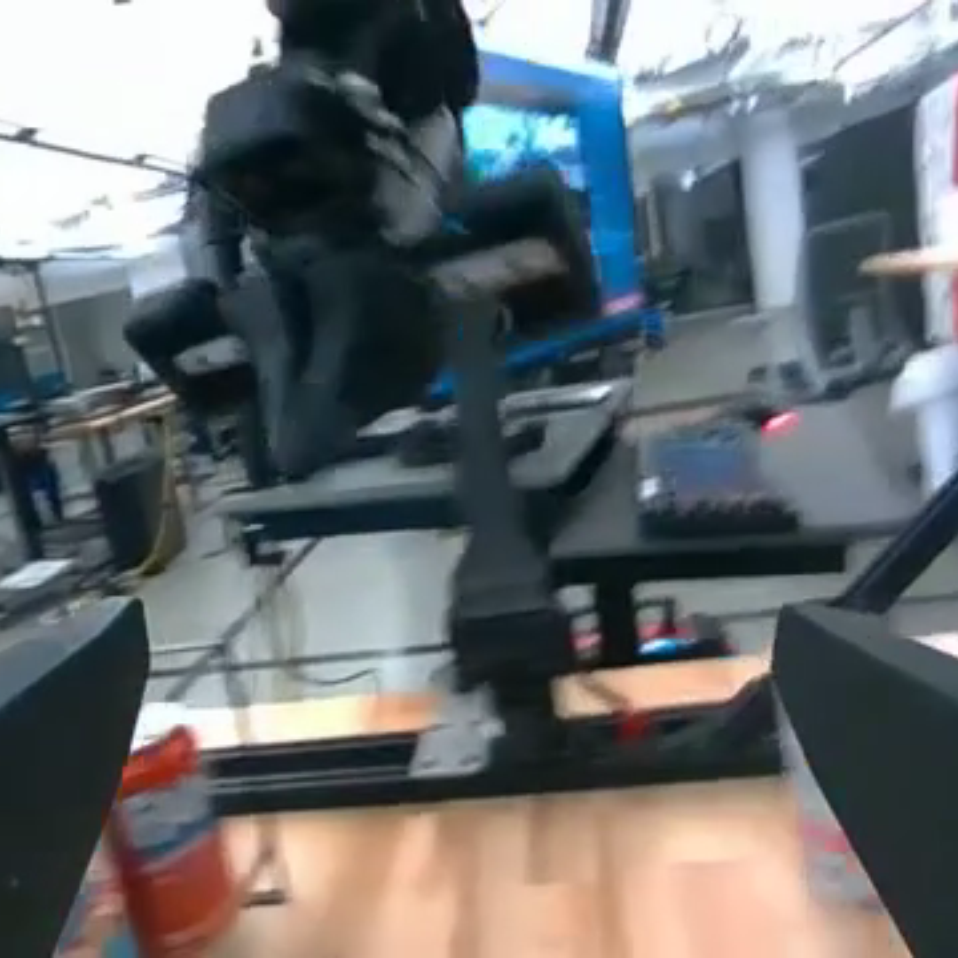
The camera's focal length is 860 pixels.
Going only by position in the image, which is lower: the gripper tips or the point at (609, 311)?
the gripper tips
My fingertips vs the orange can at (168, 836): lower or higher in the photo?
higher
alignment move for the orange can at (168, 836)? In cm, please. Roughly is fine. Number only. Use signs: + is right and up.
-12, -26
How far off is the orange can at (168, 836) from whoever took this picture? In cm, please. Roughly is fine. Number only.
44
